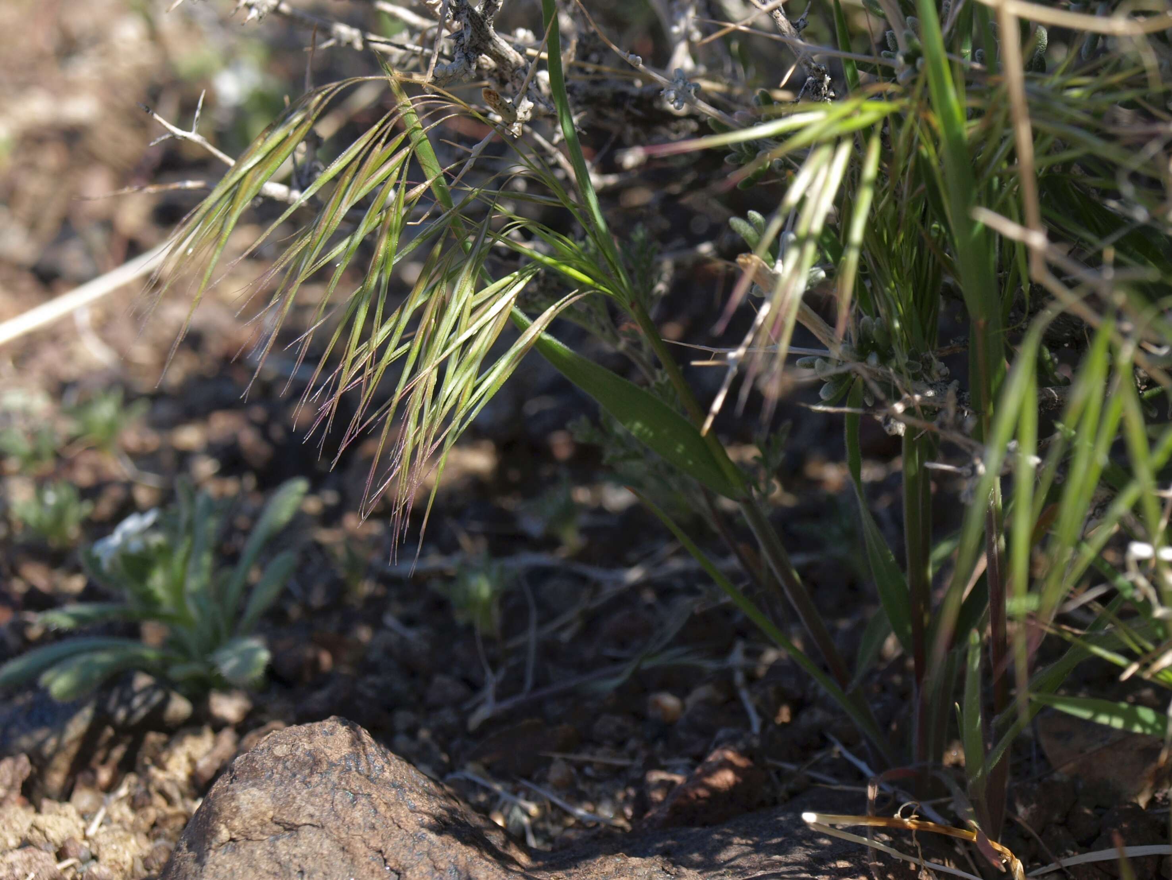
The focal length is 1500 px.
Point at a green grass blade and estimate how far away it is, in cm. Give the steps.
Position in the image: (875, 539)
Opposite edges: (854, 381), (908, 654)
Size in pixels = √((908 - 854)² + (654 - 381)²) = 278 px
True size ≈ 4.7 cm
Depth = focal length × true size / size in pixels = 1500 × 4.7 / 278 = 25.4 cm
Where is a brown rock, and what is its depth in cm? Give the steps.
Position in the image: (714, 792)
Opposite edges: (652, 822), (759, 769)
Size in pixels = √((759 - 652)² + (822 - 769)²) = 119 px
True size ≈ 2.2 cm
Depth = focal length × true size / size in pixels = 1500 × 2.2 / 119 = 27.7 cm
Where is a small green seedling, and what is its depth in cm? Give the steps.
Position in the image: (105, 418)
Opposite edges: (74, 433), (144, 400)
Size in pixels = √((144 - 74)² + (433 - 400)²) = 77 px
True size ≈ 2.1 cm
Depth = focal length × true size / size in pixels = 1500 × 2.1 / 77 = 40.9 cm
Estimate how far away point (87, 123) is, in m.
0.543
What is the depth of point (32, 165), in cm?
53.6
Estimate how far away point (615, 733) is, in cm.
30.7
